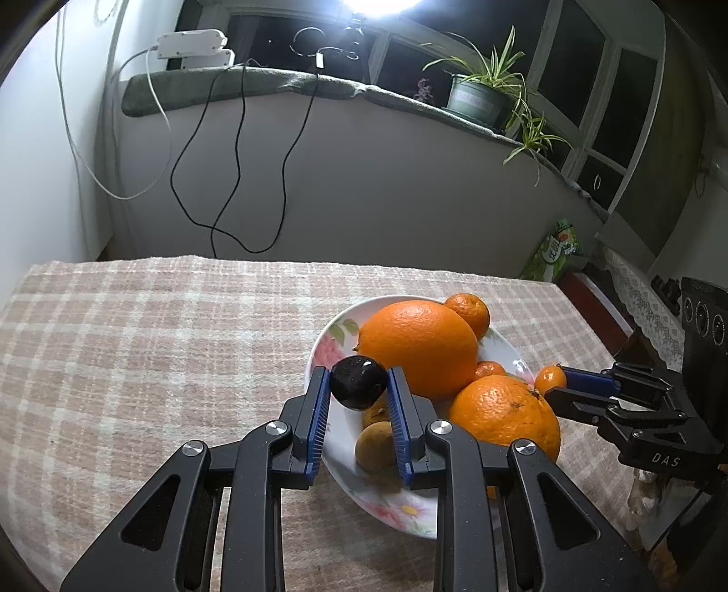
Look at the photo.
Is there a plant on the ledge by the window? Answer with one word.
Yes
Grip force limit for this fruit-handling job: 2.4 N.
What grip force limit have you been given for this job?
2.4 N
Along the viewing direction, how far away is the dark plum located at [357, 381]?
Around 4.4 inches.
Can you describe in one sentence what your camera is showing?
My gripper holds a small, dark round object over a floral plate of fruit on a checked tablecloth, while another gripper on the right holds a small orange fruit.
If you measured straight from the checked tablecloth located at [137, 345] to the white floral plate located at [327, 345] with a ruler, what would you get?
Around 5.7 inches.
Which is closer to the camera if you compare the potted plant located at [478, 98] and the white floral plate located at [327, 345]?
The white floral plate.
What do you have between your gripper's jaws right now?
A small, dark, shiny round object
